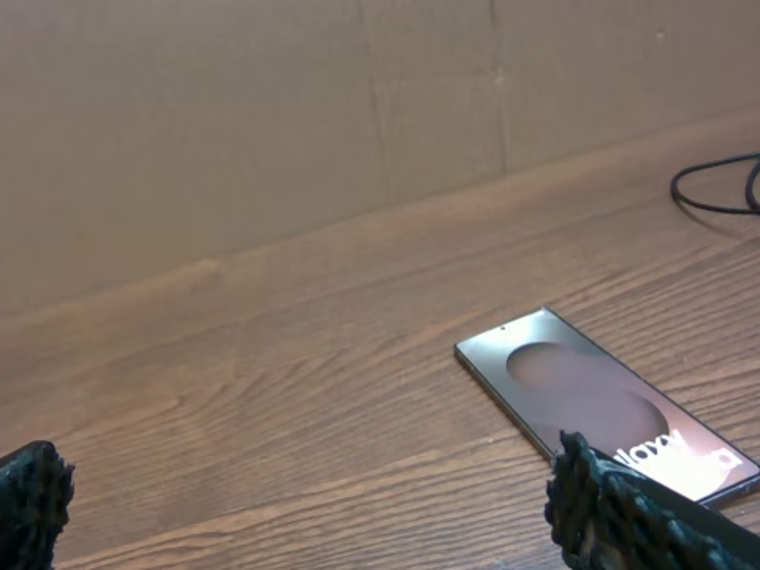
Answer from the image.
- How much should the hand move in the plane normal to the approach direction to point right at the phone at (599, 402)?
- right 16.2 centimeters, down 11.6 centimeters
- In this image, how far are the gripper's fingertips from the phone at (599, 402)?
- 25.7 centimeters
